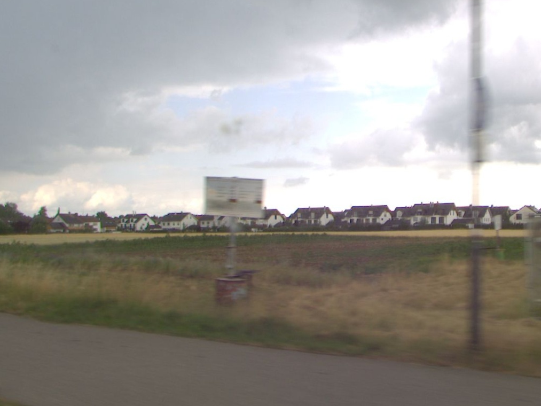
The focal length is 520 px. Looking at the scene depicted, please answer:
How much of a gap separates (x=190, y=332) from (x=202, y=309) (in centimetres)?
108

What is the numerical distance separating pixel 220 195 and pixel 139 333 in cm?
302

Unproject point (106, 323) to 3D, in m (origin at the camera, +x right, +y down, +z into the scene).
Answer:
(-2.71, 1.96, 9.31)

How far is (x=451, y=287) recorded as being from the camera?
589 inches

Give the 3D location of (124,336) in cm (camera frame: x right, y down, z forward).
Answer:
(-212, 191, 815)

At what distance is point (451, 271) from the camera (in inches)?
728

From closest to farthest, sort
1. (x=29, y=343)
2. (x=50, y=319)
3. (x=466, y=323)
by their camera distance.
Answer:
(x=29, y=343) → (x=466, y=323) → (x=50, y=319)

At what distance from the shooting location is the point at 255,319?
8143mm

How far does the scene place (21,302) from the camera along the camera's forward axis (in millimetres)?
11978

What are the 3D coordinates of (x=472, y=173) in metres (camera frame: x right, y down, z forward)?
(2.23, -0.32, 5.55)

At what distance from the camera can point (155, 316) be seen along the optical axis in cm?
921

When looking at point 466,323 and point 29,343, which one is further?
point 466,323

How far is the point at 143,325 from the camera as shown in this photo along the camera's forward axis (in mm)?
8856

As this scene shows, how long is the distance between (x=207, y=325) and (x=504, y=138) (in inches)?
201

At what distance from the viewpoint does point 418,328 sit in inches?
309

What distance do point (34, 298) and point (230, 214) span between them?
4.69 metres

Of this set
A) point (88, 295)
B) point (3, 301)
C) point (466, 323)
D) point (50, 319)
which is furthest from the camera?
point (3, 301)

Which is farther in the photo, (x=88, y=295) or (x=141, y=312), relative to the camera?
(x=88, y=295)

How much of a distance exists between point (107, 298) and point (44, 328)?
60.4 inches

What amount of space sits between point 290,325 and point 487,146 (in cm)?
370

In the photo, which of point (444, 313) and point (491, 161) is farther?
point (444, 313)

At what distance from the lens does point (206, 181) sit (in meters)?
10.4

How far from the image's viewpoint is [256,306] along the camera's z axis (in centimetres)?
884
